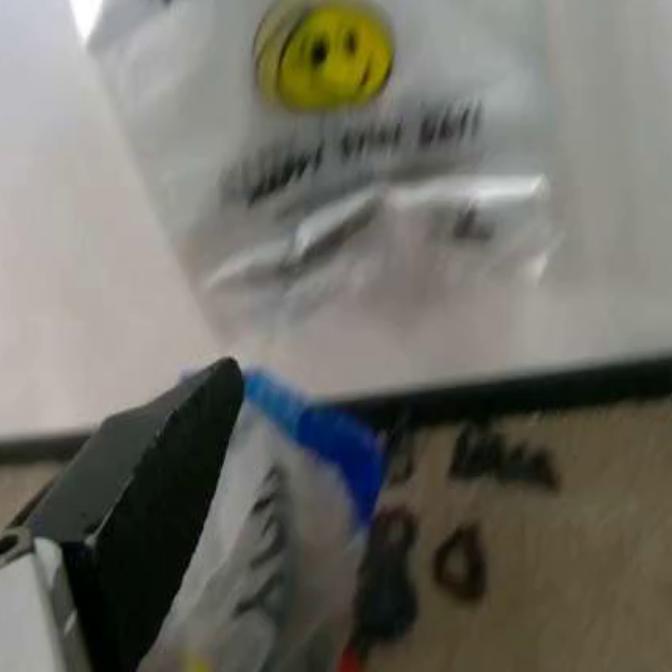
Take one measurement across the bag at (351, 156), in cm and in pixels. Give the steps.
Actual size ≈ 32.5 cm
Edges: (137, 160), (555, 153)
Size in pixels = √((555 - 137)² + (160 - 153)²) = 418 px
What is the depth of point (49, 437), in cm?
80.1
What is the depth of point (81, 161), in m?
0.52
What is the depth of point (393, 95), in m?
0.40
